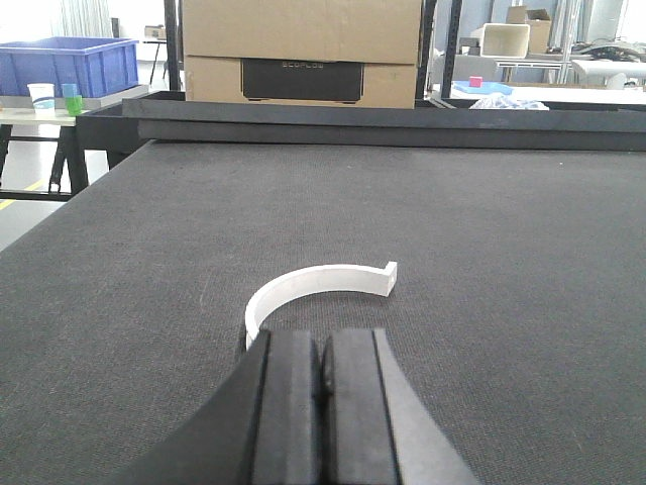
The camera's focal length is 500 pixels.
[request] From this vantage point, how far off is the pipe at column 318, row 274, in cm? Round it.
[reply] 45 cm
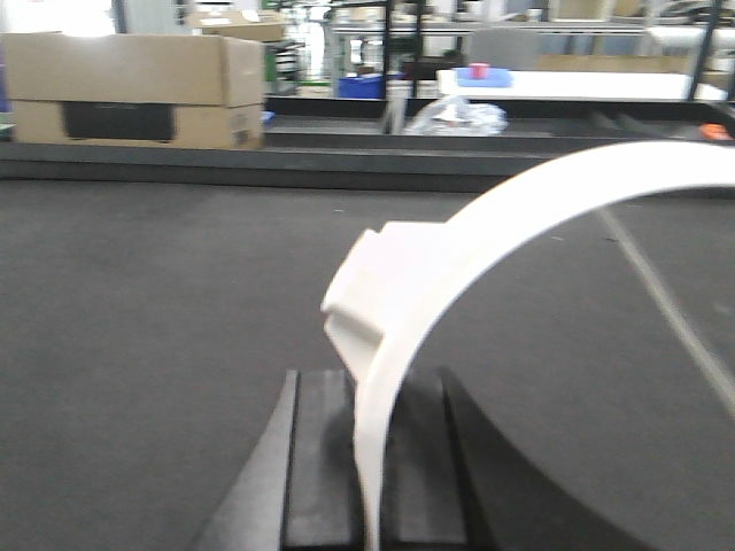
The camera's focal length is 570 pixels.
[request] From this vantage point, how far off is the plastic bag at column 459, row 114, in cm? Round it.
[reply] 174 cm
